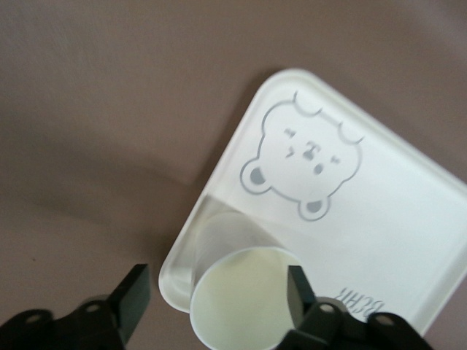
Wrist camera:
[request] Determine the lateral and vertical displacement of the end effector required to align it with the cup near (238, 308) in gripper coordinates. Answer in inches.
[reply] It's 0.5 in right and 1.3 in down in the gripper's frame.
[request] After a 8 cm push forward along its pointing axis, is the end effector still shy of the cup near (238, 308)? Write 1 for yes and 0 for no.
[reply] 0
